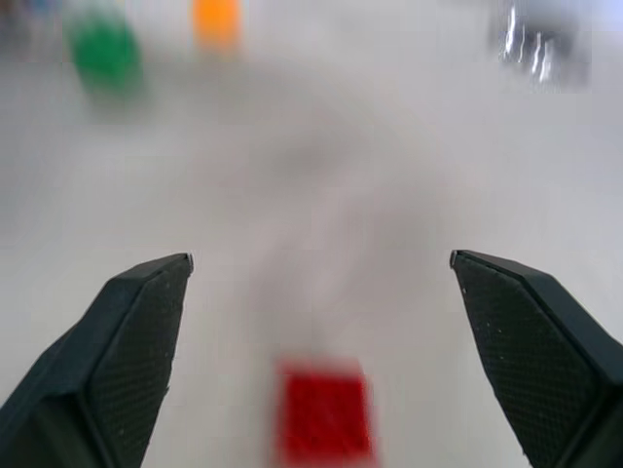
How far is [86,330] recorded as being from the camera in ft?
0.204

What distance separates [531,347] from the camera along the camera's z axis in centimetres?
7.0

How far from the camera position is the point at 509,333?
0.251 ft

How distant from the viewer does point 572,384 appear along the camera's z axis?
0.199ft

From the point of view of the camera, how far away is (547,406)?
0.066m

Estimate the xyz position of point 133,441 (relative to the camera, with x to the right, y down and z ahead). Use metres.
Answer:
(-0.031, 0.037, 0.067)

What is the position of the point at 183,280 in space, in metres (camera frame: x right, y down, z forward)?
(-0.031, 0.012, 0.098)

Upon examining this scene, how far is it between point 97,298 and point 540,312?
0.260 feet

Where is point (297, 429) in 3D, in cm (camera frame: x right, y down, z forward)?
(-0.3, 6.7, 13.0)

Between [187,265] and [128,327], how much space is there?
36 mm

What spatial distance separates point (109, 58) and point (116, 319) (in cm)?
26.8

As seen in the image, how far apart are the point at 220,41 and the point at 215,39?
15mm

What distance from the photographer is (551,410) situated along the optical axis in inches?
2.56

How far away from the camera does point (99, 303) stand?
0.068 metres

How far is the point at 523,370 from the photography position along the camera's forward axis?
0.072 metres

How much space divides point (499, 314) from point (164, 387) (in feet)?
0.240

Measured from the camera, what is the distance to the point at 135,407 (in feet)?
0.222

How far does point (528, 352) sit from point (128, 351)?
0.072m
